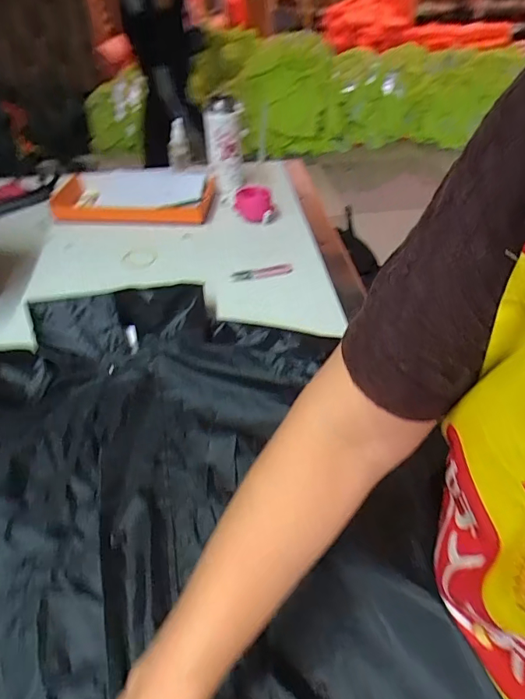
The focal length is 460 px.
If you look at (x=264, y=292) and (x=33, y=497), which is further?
(x=264, y=292)

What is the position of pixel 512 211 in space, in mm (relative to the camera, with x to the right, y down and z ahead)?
(116, -64, 214)

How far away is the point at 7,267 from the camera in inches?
33.83

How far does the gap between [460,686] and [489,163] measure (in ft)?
1.080

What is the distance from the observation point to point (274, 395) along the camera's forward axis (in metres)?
0.539

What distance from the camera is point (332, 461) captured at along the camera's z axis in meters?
0.294

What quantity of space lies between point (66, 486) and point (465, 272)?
17.32 inches

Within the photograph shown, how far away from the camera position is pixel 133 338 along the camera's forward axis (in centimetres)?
62.3

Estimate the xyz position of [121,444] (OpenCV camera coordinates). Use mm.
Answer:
(-160, 108, 523)

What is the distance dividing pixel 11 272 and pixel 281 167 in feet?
2.127

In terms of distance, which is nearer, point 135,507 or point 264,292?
point 135,507

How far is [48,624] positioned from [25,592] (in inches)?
1.47

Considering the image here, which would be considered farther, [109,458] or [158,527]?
[109,458]

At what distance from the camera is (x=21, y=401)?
1.827 feet

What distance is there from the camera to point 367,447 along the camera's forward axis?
0.299 metres

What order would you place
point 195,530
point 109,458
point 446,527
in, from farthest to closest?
1. point 109,458
2. point 195,530
3. point 446,527

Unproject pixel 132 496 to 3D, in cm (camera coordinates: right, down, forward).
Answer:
(-13.5, 15.2, 47.7)

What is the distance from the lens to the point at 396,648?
0.338m

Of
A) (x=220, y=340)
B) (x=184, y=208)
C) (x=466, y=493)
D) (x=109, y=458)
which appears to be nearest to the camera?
(x=466, y=493)

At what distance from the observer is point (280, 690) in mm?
341

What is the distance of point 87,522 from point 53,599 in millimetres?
70

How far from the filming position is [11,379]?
0.561m

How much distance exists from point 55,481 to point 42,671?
174mm
